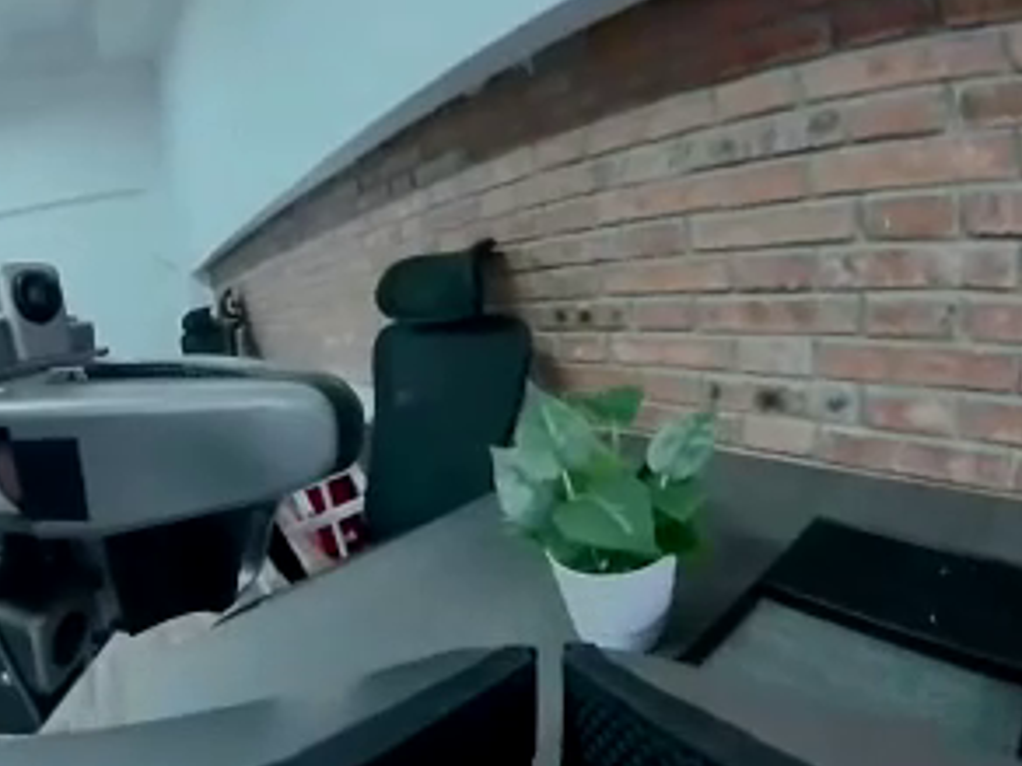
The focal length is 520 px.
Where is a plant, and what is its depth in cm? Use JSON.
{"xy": [603, 512], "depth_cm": 31.2}
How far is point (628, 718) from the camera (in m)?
0.08
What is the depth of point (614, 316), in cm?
87.0
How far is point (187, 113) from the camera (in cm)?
226.0
